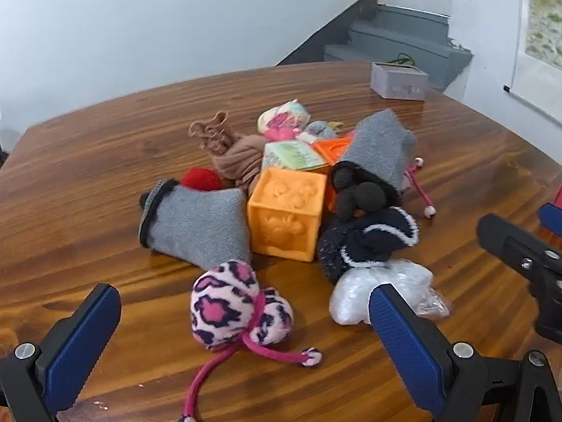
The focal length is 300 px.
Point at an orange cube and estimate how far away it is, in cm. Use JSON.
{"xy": [287, 200], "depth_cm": 22.8}
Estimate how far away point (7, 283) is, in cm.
23.5
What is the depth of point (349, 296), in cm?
17.9
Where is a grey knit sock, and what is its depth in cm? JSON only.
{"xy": [197, 226], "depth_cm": 23.4}
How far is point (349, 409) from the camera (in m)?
0.144
